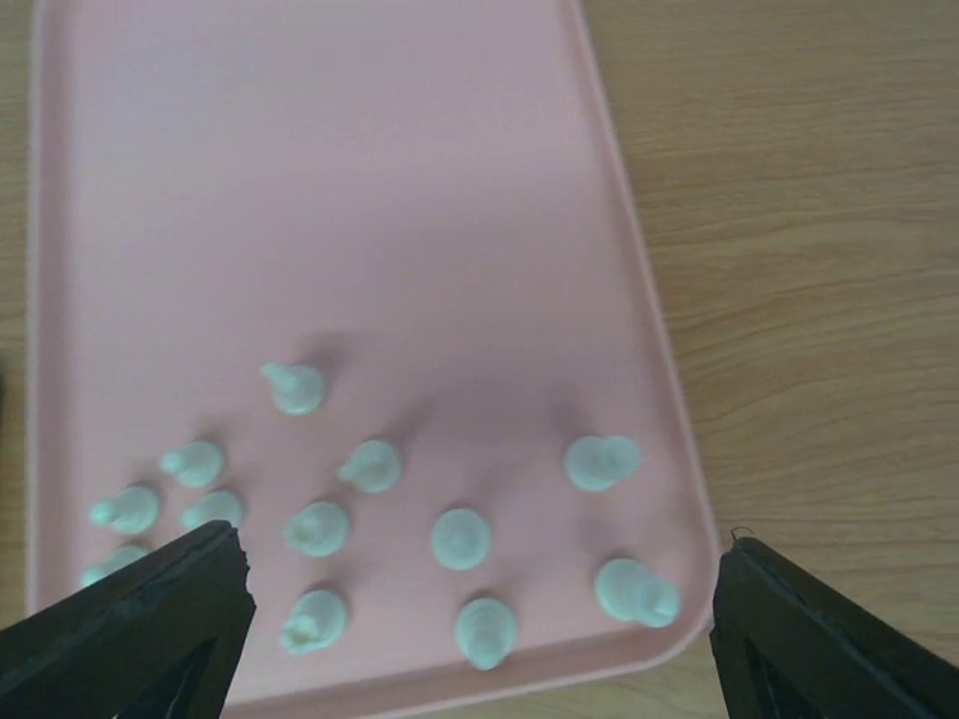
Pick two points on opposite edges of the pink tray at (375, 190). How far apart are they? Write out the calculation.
Real span ≈ 22.5 cm
Edge pixels: (32, 359), (669, 359)
Apparent span = 669 − 32 = 637 px
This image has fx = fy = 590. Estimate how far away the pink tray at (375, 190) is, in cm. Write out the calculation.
Distance from the camera = focal length × real span / apparent span = 590 × 22.5 / 637 = 20.8 cm
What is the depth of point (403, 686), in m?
0.19
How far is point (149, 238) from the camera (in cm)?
22.4
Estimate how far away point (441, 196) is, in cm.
23.2
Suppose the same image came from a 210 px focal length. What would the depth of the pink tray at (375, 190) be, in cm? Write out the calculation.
Distance from the camera = focal length × real span / apparent span = 210 × 22.5 / 637 = 7.4 cm
